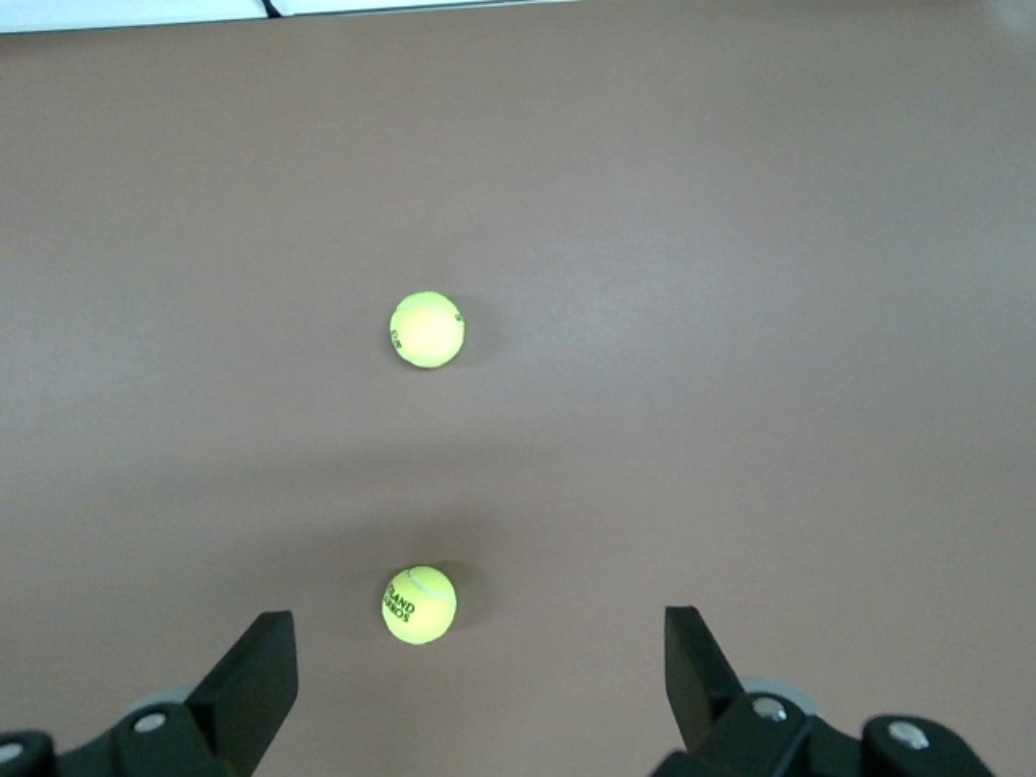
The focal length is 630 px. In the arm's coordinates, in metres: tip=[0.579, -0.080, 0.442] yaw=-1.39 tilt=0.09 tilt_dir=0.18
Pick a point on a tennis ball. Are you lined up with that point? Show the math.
Tennis ball: pixel (418, 606)
Where the gripper would land: (507, 442)
Offset right in the picture ≈ -0.079 m
Offset up in the picture ≈ -0.136 m
Picture right, in the arm's axes = (cos(yaw), sin(yaw)) = (cos(-1.39), sin(-1.39)) = (0.180, -0.984)
Picture up, in the arm's axes = (-sin(yaw), cos(yaw)) = (0.984, 0.180)
Move = offset right × picture right + offset up × picture up = -0.079 × (0.180, -0.984) + (-0.136) × (0.984, 0.180) = (-0.148, 0.053) m
Target = tip + move = (0.579, -0.080) + (-0.148, 0.053) = (0.431, -0.027) m
Distance to move = √((-0.148)² + 0.053²) = 0.157 m
Lined up (within 0.02 m)? 0.157 ≥ 0.02, so no
